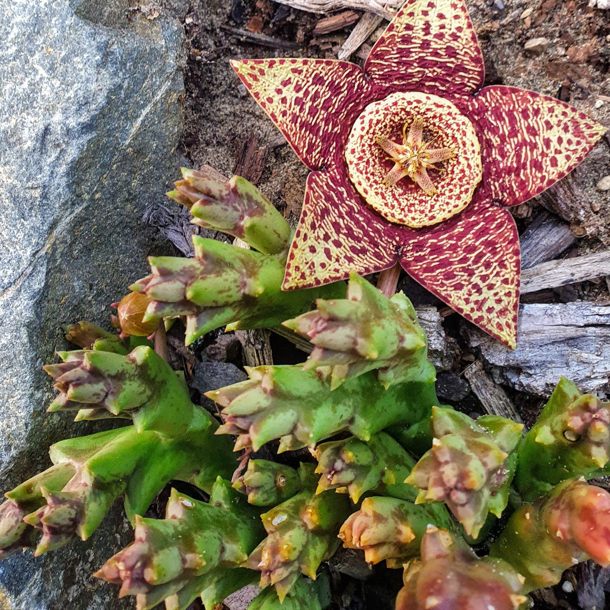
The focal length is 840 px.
Prompt: How wide must the gripper open to fit around the maroon and yellow petal at pixel <472, 267> in millimetres? Tell me briefly.
Response: About 25 mm, judging by the image.

Prompt: How broad is the weathered wood stick at pixel <490, 392> in millimetres? Tell me briefly.
Response: roughly 5 mm

Prompt: Before I do anything, I need to know how wide the flower center at pixel <412, 156> is. I need it in millimetres. Answer in a sentence.
Response: I'd estimate 25 mm.

Prompt: How far does the camera sit from the flower center at pixel <412, 156> in millimetres? Answer in a sentence.
Response: The camera is 161 mm from the flower center at pixel <412, 156>.

Prompt: For the weathered wood stick at pixel <490, 392> and the toothed succulent stem at pixel <315, 407>, which is farther from the camera? Answer in a sentence.
Response: The weathered wood stick is more distant.

